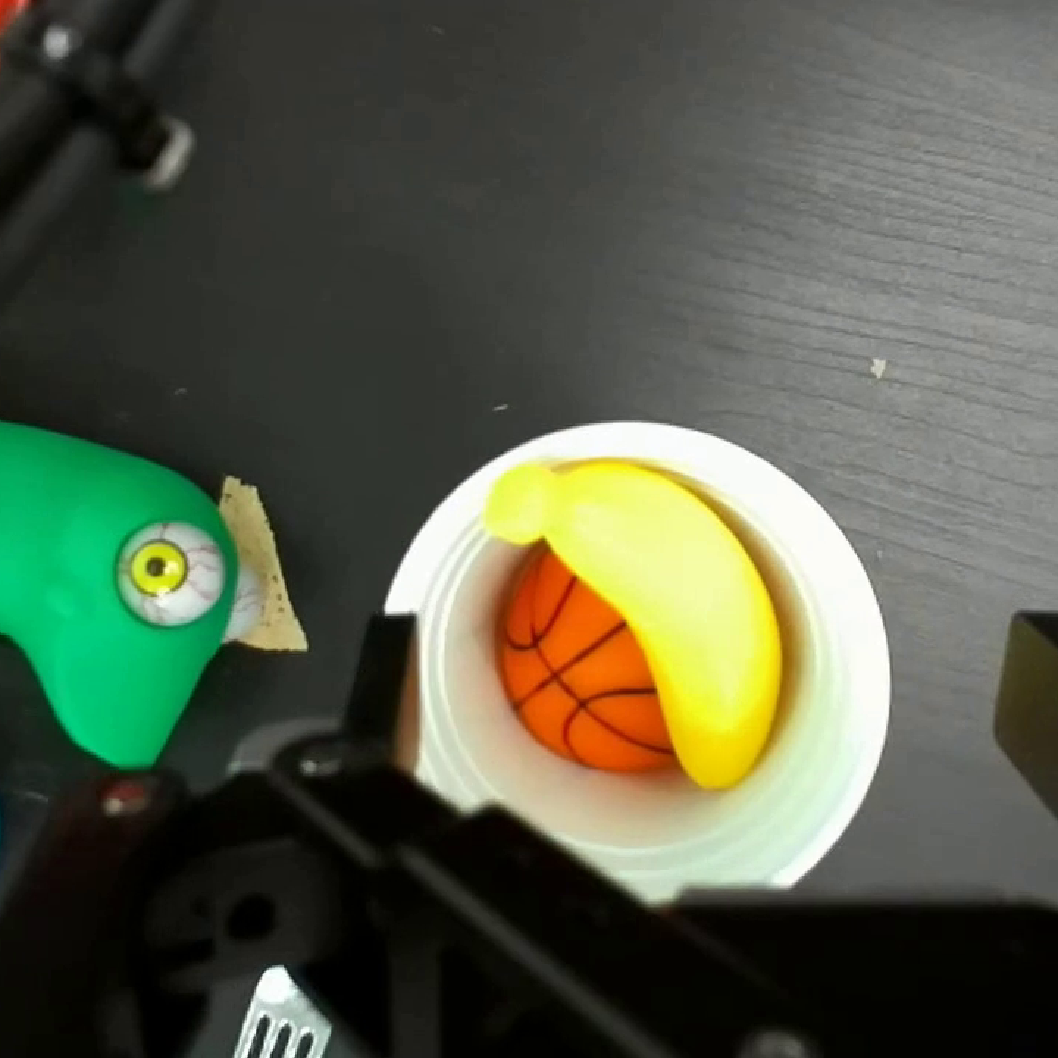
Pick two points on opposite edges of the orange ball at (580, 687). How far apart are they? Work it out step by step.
Physical span ≈ 5.5 cm
Edges: (521, 568), (622, 770)
Apparent span = √((622 - 521)² + (770 - 568)²) = 226 px
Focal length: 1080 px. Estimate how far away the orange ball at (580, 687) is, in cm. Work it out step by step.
Distance = focal length · physical span / apparent span = 1080 · 5.5 / 226 = 26.3 cm
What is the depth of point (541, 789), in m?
0.247
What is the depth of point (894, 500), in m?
0.316
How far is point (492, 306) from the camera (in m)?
0.328
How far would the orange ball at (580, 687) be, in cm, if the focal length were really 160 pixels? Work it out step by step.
Distance = focal length · physical span / apparent span = 160 · 5.5 / 226 = 3.9 cm
